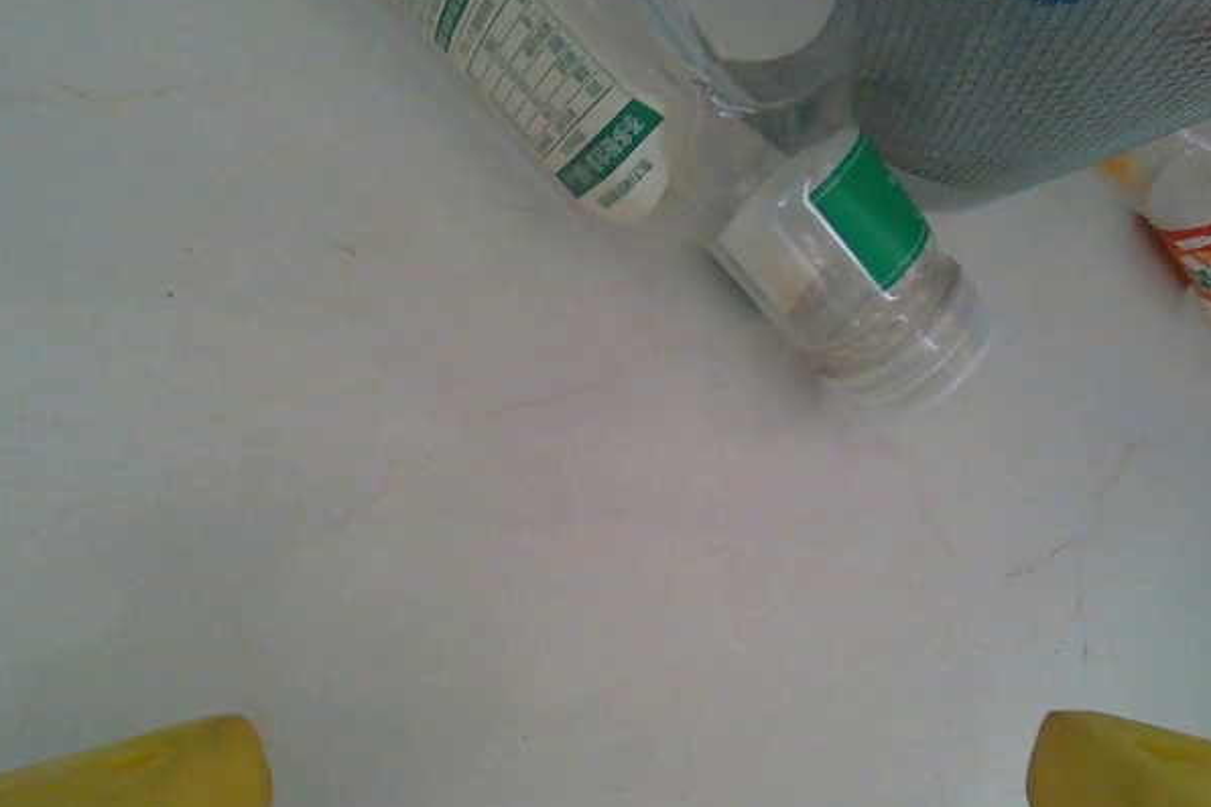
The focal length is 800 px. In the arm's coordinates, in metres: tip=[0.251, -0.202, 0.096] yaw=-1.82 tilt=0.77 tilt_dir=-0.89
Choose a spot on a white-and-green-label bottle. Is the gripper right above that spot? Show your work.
White-and-green-label bottle: at (561, 94)
Spot straight below the gripper: (450, 681)
Error right in the picture ~ 0.007 m
Error up in the picture ~ 0.109 m
Picture right, in the arm's axes = (cos(yaw), sin(yaw)) = (cos(-1.82), sin(-1.82)) = (-0.247, -0.969)
Picture up, in the arm's axes = (-sin(yaw), cos(yaw)) = (0.969, -0.247)
Move = error right * picture right + error up * picture up = 0.007 * (-0.247, -0.969) + 0.109 * (0.969, -0.247) = (0.104, -0.034) m
Target = tip + move = (0.251, -0.202) + (0.104, -0.034) = (0.355, -0.236) m
Length of the move = sqrt(0.104**2 + (-0.034)**2) = 0.109 m
Lined up (within 0.02 m)? 0.109 >= 0.02, so no
